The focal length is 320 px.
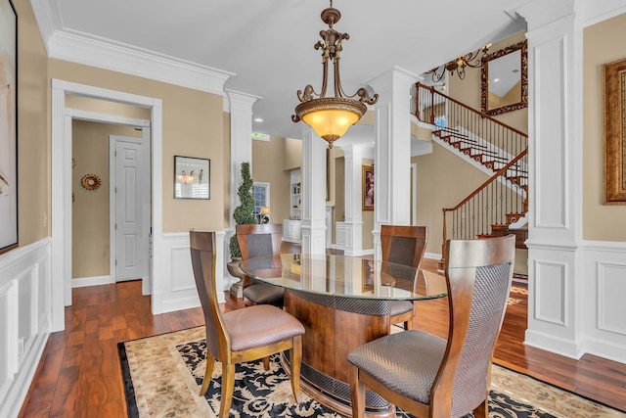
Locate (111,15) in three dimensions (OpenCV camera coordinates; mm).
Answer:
(-1757, -1693, 2768)

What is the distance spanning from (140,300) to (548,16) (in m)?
5.20

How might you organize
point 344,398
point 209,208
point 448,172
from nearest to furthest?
point 344,398 < point 209,208 < point 448,172

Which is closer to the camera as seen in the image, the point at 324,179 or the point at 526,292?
the point at 526,292

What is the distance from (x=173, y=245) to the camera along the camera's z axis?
12.1ft

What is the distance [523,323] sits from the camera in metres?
3.17

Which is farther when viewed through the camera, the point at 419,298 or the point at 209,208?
the point at 209,208

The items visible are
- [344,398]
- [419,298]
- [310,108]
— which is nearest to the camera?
[419,298]

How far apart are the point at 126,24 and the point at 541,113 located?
374cm

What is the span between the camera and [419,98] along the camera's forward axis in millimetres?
7930

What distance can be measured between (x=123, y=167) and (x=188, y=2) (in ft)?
11.0

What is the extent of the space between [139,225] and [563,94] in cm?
559

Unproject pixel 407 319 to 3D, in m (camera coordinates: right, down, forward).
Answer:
(0.66, 0.78, 2.22)

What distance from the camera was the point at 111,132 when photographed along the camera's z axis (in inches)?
196

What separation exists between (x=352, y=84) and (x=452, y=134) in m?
3.91

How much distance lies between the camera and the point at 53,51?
3.06 metres

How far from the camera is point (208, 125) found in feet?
13.0

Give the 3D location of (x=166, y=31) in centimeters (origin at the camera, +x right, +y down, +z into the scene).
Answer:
(-140, -169, 303)

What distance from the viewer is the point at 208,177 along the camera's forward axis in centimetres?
393

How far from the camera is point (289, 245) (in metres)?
9.63

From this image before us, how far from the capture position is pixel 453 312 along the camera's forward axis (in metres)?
1.04

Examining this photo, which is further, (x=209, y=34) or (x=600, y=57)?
(x=209, y=34)

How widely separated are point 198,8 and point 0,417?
2987 millimetres
